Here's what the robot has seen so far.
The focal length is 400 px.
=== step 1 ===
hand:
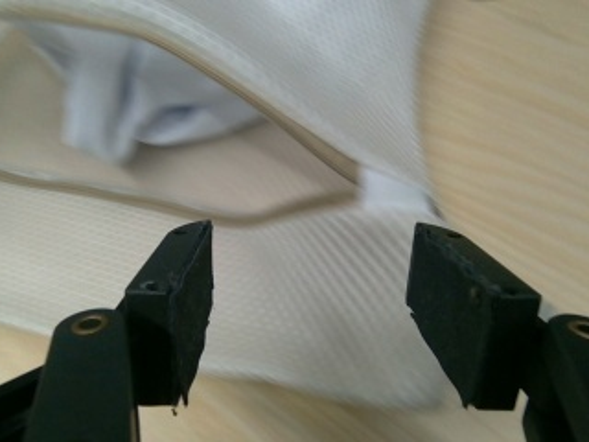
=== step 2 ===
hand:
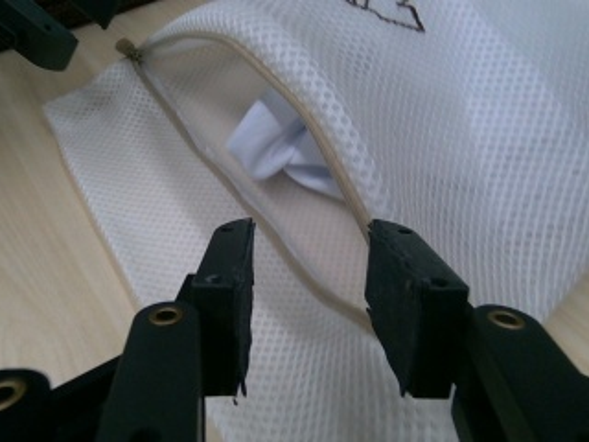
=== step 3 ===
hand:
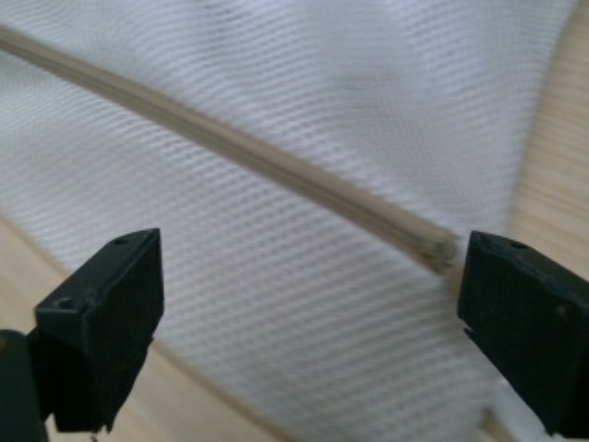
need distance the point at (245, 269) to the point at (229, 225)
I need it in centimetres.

About 1.7 cm, straight-line.

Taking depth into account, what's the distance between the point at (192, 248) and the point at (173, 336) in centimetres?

The distance is about 3.0 cm.

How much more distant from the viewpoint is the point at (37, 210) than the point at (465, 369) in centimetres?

Close to 7.2 cm.

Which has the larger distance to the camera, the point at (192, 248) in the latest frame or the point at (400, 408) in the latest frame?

Looks like the point at (192, 248) in the latest frame.

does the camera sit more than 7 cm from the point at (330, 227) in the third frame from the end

yes

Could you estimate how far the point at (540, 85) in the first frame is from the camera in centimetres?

The depth is 22.1 cm.

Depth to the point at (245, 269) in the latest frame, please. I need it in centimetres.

About 12.4 cm from the camera.

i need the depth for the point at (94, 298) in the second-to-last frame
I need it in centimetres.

I'd say 18.4 cm.

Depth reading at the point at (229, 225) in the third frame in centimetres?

That's 13.2 cm.

